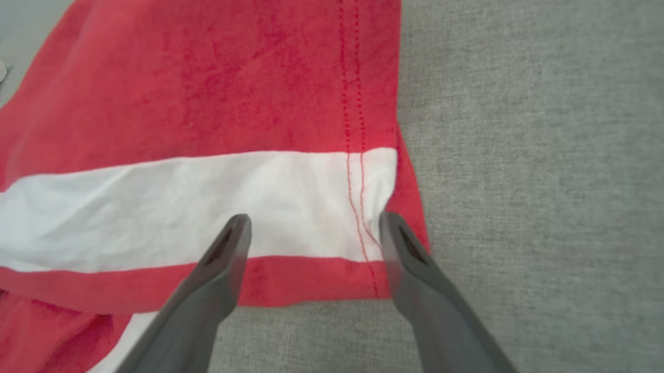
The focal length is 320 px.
How far back from the lens is the point at x=198, y=121? Tell me briefly. Answer: 0.104 m or so.
Which one's further back, the point at x=141, y=110 or the point at x=18, y=17? Tell me briefly. Answer: My answer is the point at x=18, y=17.
In terms of distance from the camera, does the point at x=570, y=84 exceed the point at x=648, y=331? Write 1 for yes and 0 for no. Answer: 1
